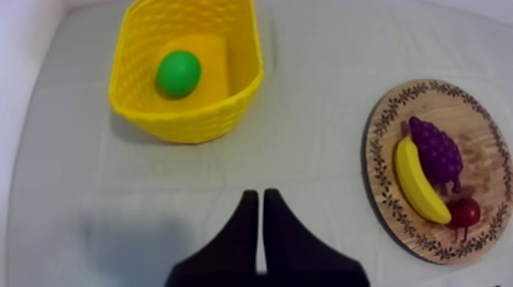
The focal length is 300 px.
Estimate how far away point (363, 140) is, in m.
0.44
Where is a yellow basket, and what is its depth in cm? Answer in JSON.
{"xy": [190, 126], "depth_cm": 34.9}
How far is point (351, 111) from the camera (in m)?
0.46
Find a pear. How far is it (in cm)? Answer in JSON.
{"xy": [179, 73], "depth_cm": 40.6}
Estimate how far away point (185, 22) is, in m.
0.45
